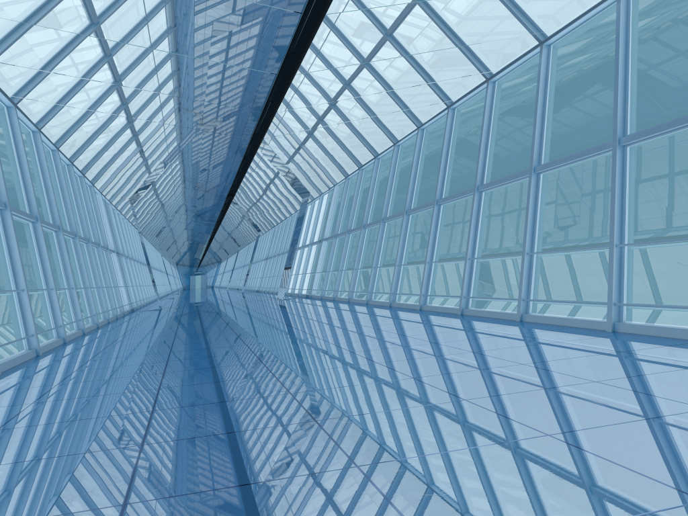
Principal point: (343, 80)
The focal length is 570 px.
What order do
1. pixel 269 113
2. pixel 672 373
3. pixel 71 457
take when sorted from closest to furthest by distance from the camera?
1. pixel 71 457
2. pixel 672 373
3. pixel 269 113

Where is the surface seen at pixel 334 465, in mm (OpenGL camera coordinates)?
(-42, -1799, -2657)

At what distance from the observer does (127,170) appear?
16764 mm

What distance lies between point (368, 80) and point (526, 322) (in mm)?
4306

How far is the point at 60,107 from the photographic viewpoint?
36.5ft

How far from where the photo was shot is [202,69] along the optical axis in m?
8.19

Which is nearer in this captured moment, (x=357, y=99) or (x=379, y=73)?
(x=379, y=73)

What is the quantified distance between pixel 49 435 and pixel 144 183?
1590 cm

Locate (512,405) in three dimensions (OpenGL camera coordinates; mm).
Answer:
(1048, -2014, -3528)

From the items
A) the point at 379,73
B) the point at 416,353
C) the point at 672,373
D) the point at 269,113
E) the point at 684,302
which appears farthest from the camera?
the point at 684,302

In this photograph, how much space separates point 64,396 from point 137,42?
4173 mm

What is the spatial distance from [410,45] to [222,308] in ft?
49.0

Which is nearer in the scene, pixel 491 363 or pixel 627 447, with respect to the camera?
pixel 627 447

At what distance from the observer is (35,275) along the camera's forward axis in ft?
65.2

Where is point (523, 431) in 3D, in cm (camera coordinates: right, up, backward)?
(94, -183, -297)

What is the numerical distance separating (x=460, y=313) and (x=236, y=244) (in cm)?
4775

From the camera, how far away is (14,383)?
19.3 feet

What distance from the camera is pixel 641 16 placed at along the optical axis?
5098 centimetres

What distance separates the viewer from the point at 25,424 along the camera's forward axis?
3.99 meters

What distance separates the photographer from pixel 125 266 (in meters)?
22.1

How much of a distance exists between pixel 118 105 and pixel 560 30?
7957mm

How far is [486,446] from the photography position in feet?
9.12

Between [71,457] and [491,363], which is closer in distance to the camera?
[71,457]
